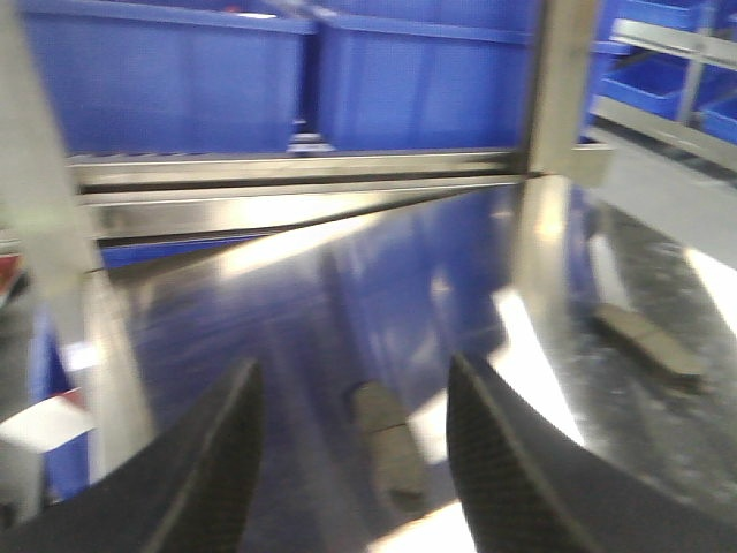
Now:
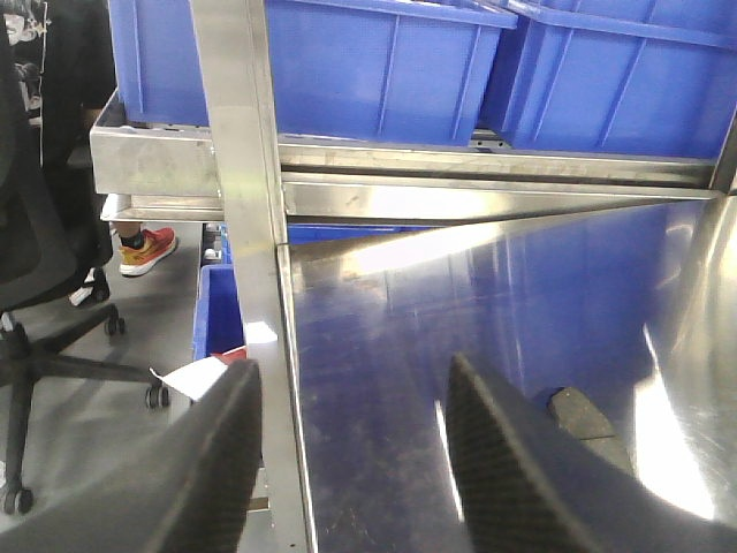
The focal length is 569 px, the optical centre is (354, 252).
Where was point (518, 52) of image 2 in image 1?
[325, 56]
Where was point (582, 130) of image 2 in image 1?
[395, 128]
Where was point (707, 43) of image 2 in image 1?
[496, 39]
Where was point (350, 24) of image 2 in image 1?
[143, 34]
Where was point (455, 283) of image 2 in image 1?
[280, 290]
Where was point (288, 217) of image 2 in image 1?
[100, 241]
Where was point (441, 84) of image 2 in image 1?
[252, 91]
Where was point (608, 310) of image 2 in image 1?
[424, 296]
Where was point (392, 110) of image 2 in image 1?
[202, 120]
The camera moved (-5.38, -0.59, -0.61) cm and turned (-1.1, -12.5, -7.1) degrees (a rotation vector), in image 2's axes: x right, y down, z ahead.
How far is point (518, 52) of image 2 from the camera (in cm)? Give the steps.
Same point in image 1: (325, 56)
Lens distortion: small
Corrected for the turn = (325, 56) rotated by (1.1, 12.5, 7.1) degrees = (476, 46)
Disparity in x = 476 - 518 = -42 px
Pixels from centre = 476 - 354 = 122 px
Depth = (focal length · move right - pixels from centre · move ahead) / disparity = (569 · (-5.38) - 122 · (-0.61)) / (-42) = (-3061.22 - (-74.42)) / (-42) = -2986.8 / (-42) = 71.1 cm
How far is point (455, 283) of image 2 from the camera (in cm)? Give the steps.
Same point in image 1: (280, 290)
Lens distortion: small
Corrected for the turn = (280, 290) rotated by (1.1, 12.5, 7.1) degrees = (401, 277)
Disparity in x = 401 - 455 = -54 px
Pixels from centre = 401 - 354 = 47 px
Depth = (focal length · move right - pixels from centre · move ahead) / disparity = (569 · (-5.38) - 47 · (-0.61)) / (-54) = (-3061.22 - (-28.67)) / (-54) = -3032.55 / (-54) = 56.2 cm
